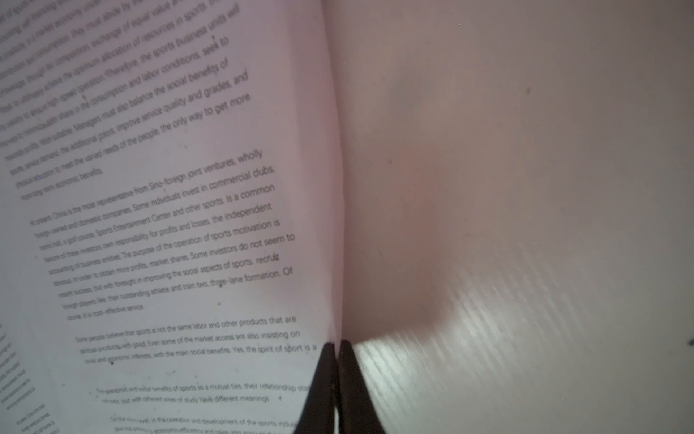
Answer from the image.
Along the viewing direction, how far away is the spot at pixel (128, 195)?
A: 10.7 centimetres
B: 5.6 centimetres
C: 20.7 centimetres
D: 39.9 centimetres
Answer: A
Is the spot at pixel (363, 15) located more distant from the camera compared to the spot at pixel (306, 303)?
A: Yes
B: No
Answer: B
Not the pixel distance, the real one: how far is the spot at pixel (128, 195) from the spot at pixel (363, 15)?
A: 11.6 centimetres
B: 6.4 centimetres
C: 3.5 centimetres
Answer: A
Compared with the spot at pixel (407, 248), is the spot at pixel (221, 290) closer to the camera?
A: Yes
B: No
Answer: B
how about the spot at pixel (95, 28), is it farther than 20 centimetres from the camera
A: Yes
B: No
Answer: B
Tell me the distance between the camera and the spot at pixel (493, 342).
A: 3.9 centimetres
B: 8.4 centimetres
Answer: B
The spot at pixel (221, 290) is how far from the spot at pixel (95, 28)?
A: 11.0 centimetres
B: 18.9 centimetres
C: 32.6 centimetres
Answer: A
